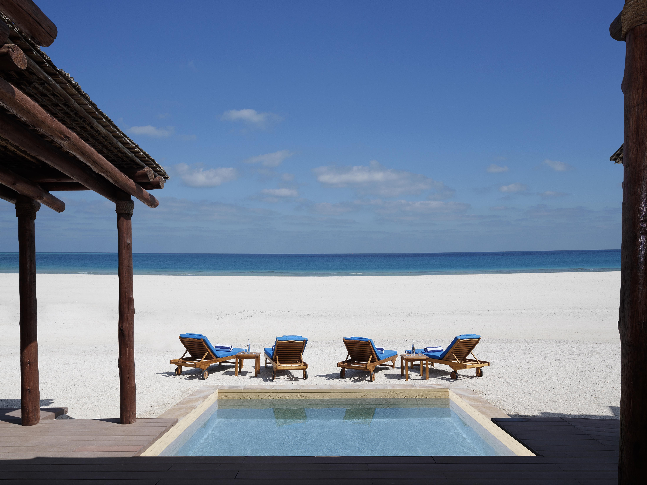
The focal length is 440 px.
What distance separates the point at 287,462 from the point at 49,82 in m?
3.46

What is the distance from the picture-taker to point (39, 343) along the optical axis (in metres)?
11.0

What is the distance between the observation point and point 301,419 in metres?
6.37

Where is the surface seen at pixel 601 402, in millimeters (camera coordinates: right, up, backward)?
(4024, -2319, -6220)

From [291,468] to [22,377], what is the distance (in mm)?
3537

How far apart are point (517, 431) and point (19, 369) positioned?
9.08 m

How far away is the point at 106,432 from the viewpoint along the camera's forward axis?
4749 mm

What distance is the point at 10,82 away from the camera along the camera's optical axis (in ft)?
10.6

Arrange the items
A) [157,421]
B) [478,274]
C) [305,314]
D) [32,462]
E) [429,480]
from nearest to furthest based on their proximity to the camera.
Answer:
[429,480], [32,462], [157,421], [305,314], [478,274]

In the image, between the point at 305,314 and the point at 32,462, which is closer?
the point at 32,462

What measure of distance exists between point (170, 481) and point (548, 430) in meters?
3.78

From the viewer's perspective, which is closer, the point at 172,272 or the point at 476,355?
the point at 476,355

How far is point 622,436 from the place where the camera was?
252 cm

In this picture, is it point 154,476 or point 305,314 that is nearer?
point 154,476

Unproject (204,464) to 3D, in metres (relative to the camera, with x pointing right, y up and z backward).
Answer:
(-0.98, -1.84, -3.68)

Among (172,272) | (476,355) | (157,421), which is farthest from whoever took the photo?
(172,272)

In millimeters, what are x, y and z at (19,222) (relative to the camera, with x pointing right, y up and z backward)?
(-3510, 232, -5210)

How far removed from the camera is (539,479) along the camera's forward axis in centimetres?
334

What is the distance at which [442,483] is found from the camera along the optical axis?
10.7ft

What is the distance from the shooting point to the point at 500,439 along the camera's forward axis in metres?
4.72

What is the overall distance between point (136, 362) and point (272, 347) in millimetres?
2876

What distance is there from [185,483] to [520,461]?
2.74 meters

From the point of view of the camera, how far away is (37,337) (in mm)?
8885
